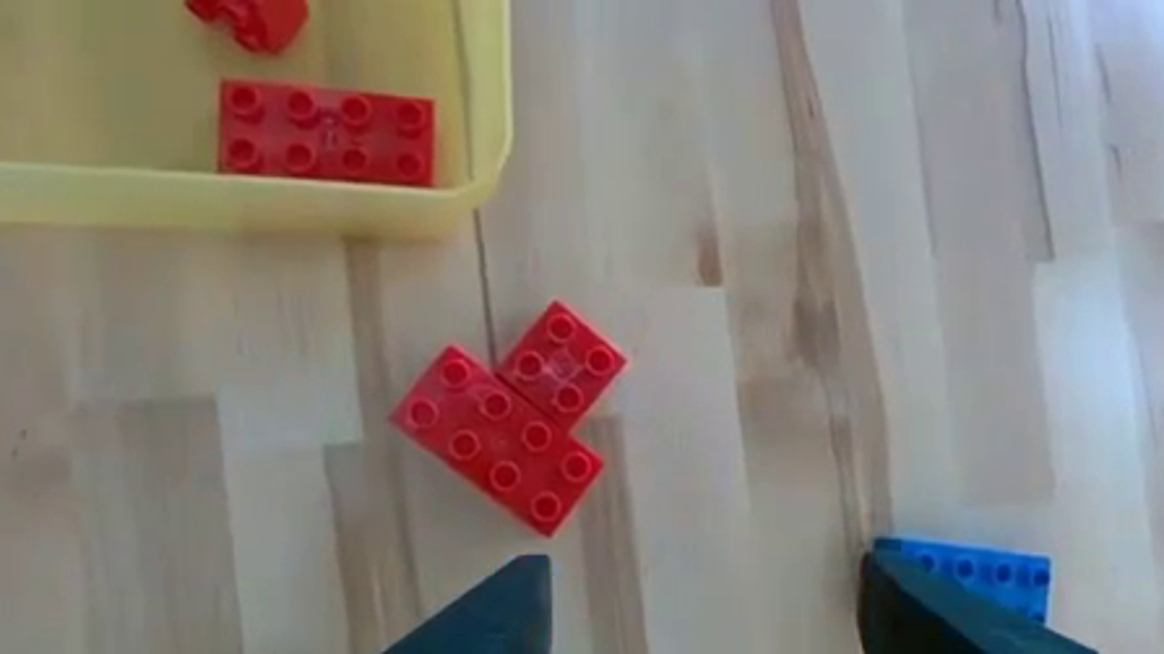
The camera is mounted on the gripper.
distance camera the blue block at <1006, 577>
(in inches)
Approx. 12.3 inches.
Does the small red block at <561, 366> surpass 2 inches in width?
No.
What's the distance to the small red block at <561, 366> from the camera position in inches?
Approx. 11.0 inches.
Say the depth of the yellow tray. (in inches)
Approx. 10.2 inches.
